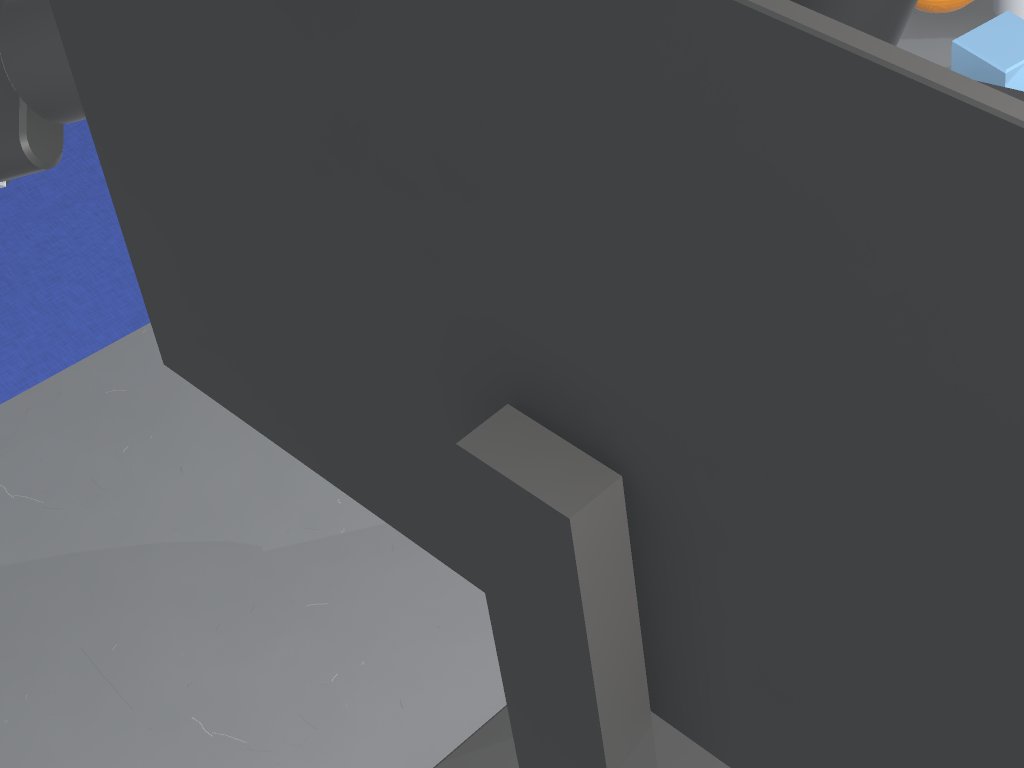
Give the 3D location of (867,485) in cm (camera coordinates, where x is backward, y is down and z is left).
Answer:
(-62.2, 2.9, -10.2)

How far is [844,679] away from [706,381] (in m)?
0.114

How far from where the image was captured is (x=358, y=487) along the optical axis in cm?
90.2

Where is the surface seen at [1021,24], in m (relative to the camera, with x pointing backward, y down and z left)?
(-1.276, -0.211, -0.299)

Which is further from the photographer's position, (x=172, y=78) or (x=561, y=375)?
(x=172, y=78)

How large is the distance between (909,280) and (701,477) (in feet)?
0.496

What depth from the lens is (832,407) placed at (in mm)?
613

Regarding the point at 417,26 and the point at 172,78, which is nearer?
the point at 417,26

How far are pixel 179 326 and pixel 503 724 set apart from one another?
0.234 m

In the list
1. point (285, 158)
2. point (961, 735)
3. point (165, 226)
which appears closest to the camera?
point (961, 735)

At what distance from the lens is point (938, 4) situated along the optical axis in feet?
4.412

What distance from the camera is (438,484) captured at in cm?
84.1

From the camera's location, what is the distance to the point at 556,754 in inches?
32.88

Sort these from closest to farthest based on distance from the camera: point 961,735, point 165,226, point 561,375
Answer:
point 961,735 < point 561,375 < point 165,226

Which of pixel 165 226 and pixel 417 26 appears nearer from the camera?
pixel 417 26

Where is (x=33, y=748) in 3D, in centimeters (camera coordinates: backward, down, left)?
(-103.0, 17.3, 22.7)

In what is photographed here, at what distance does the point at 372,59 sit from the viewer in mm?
693

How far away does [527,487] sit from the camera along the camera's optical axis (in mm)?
726

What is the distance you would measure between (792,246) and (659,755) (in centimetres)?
43.7

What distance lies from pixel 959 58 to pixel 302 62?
64.7cm

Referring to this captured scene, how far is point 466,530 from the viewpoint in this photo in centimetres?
84.6

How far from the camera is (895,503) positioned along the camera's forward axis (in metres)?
0.617
